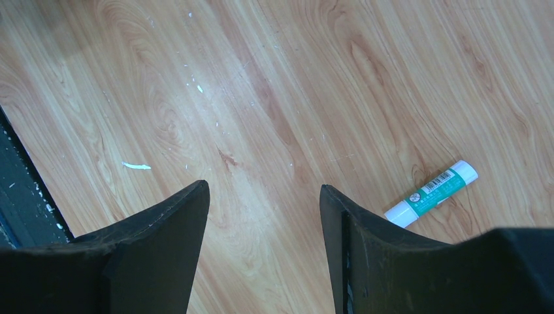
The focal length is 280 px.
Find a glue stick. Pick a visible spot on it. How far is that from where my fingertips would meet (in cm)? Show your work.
Where the fingertips would meet: at (262, 189), depth ≈ 14.9 cm
Glue stick: at (456, 178), depth ≈ 23.5 cm
Forward = object depth - fingertip depth = 23.5 - 14.9 = 8.6 cm
Right of the fingertips ≈ 16.0 cm
Down from the fingertips ≈ 0.1 cm
Straight-line distance = √(forward² + right² + down²) = √(8.6² + 16.0² + 0.1²) = 18.2 cm
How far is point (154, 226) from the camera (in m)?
0.089
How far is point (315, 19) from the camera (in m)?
0.252
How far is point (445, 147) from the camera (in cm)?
25.0
